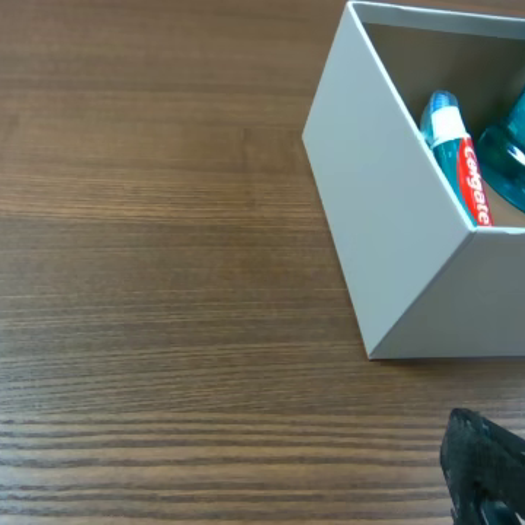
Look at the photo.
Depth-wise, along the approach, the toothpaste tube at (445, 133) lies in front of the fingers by 21.4 cm.
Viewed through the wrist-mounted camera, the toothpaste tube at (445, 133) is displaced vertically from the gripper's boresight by 1.9 cm up.
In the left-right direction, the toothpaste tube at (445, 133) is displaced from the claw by 13.4 cm right.
